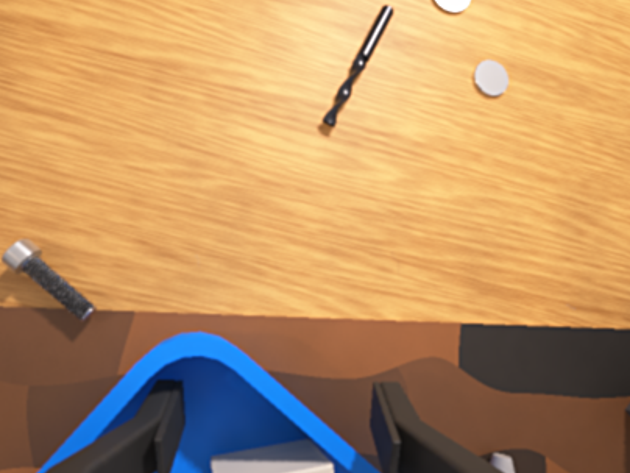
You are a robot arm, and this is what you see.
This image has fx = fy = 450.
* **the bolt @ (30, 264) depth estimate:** 15.9cm.
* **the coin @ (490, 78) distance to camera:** 24.0cm.
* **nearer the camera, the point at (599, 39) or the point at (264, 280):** The point at (264, 280).
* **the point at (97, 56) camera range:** 19.0cm.
